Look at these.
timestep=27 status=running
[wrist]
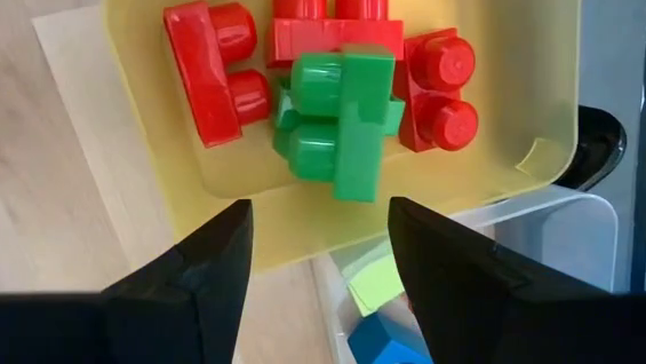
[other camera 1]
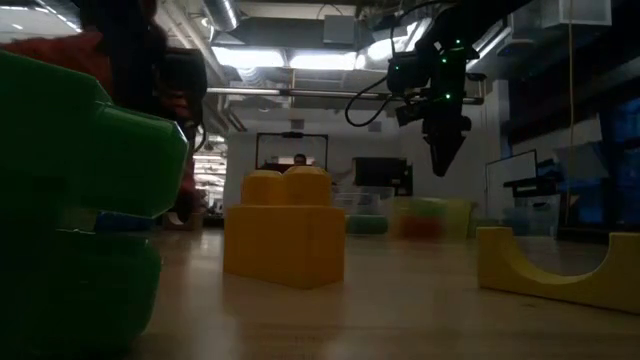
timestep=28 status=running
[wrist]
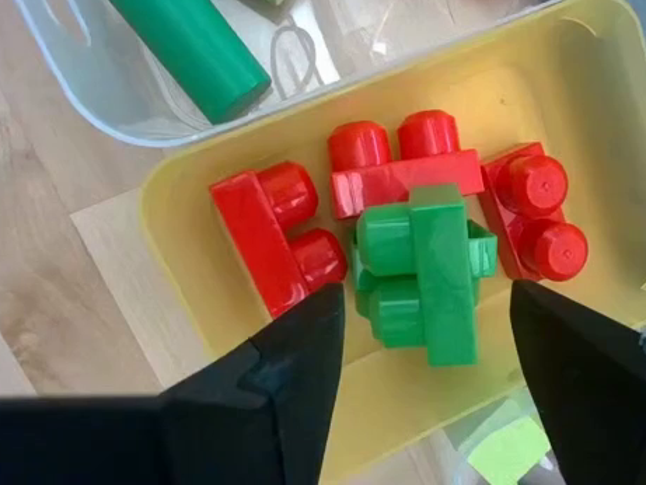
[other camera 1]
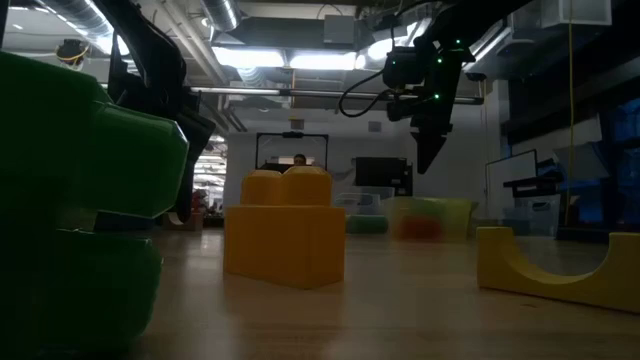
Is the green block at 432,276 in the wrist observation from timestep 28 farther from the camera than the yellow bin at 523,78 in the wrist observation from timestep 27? no
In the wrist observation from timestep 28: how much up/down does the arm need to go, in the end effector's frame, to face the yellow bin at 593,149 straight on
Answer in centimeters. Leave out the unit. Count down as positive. -1.8
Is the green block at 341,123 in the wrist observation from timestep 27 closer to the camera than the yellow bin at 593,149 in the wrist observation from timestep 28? yes
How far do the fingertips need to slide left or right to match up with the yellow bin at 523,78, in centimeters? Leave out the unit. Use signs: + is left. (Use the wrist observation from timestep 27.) -11.0
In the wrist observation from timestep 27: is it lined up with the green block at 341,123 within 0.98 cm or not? no
